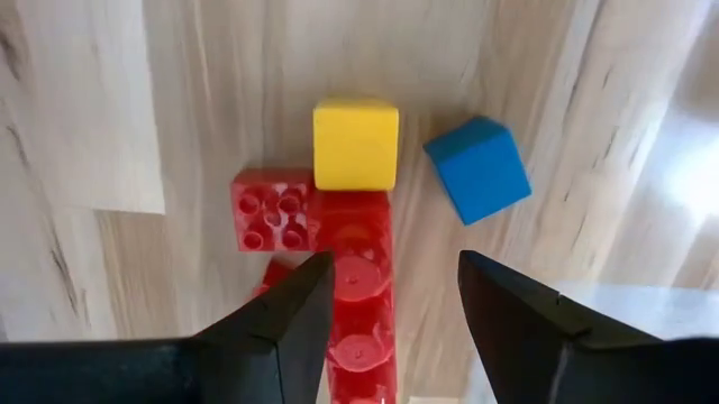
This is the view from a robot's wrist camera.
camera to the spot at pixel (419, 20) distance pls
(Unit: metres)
0.145 metres.
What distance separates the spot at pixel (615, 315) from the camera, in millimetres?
209 millimetres.
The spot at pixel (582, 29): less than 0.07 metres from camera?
No.
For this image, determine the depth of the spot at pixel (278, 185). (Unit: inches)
5.9 inches.
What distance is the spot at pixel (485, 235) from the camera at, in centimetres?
18.4 centimetres.
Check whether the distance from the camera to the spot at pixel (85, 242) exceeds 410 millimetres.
No.
